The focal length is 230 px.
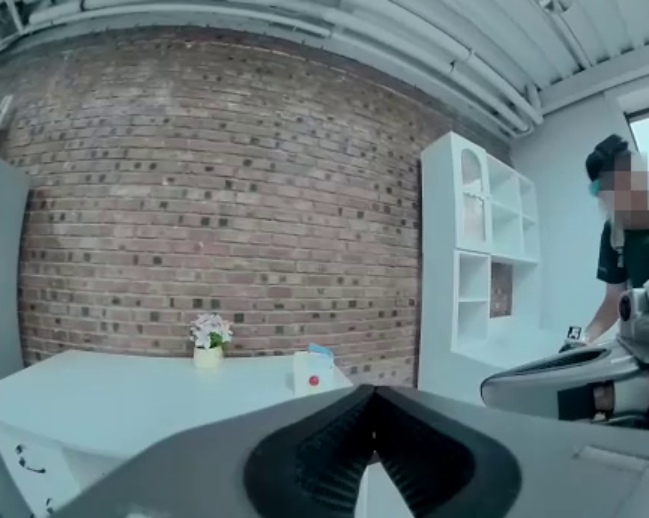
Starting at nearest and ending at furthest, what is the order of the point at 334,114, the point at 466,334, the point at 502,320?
the point at 466,334
the point at 334,114
the point at 502,320

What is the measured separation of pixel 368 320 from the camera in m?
1.122

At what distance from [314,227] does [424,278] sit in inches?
25.34

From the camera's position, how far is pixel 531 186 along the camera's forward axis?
1.242m

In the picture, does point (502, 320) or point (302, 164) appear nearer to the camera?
point (302, 164)

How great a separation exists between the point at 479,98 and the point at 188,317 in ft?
7.887

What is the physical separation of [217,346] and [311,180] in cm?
83.3

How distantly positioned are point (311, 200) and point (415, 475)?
3.604 feet

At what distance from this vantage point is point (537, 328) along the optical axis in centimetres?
117.2

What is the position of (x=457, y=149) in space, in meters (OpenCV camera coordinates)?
(0.668, -0.592, 0.999)

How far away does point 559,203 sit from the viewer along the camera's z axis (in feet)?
3.921

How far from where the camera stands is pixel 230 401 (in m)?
0.555

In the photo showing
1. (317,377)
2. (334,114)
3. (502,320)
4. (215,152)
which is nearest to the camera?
(317,377)

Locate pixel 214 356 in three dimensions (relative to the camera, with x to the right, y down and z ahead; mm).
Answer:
(-418, 350, 777)

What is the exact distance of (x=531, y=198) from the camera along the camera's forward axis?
1251mm

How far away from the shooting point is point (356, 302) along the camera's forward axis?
1113mm

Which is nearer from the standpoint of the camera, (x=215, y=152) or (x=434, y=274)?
(x=215, y=152)

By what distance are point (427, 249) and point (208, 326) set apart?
1.087 meters

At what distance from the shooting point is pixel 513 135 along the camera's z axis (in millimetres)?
1487

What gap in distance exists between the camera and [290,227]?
105.2 cm

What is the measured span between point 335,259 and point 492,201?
942mm

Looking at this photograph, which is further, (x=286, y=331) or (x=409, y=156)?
(x=409, y=156)

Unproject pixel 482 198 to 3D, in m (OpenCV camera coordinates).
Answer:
(0.839, -0.345, 1.024)
